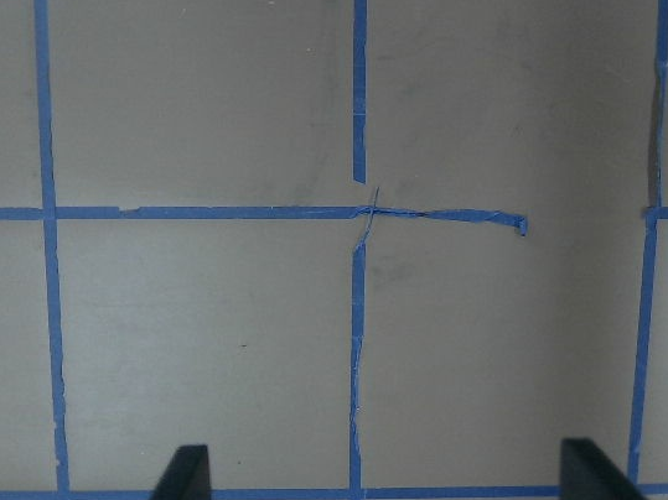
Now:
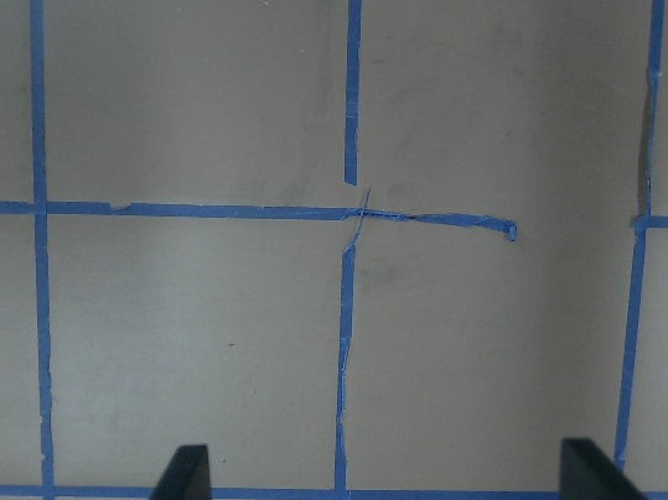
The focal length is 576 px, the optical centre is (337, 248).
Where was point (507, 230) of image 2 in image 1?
[517, 225]
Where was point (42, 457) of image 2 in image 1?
[57, 462]
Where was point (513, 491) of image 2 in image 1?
[529, 486]
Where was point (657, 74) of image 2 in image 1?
[665, 65]
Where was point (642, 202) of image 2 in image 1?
[652, 193]
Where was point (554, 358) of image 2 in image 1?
[567, 352]
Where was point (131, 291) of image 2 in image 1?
[142, 294]
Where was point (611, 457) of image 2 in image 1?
[621, 452]
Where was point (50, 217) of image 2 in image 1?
[59, 222]
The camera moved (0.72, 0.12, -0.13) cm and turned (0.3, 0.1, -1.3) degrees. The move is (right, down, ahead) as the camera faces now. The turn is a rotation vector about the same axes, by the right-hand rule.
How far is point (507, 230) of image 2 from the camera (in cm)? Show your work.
In image 1: (517, 225)
Lens distortion: small
Corrected for the turn = (517, 225) rotated by (-0.3, -0.1, 1.3) degrees = (516, 232)
Shift in x = 516 − 507 = 9 px, too small to triangulate
Depth by eye ≈ 46.3 cm
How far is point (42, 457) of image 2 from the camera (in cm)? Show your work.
In image 1: (57, 462)
Lens distortion: small
Corrected for the turn = (57, 462) rotated by (-0.3, -0.1, 1.3) degrees = (50, 459)
Shift in x = 50 − 42 = 8 px, too small to triangulate
Depth by eye ≈ 47.5 cm
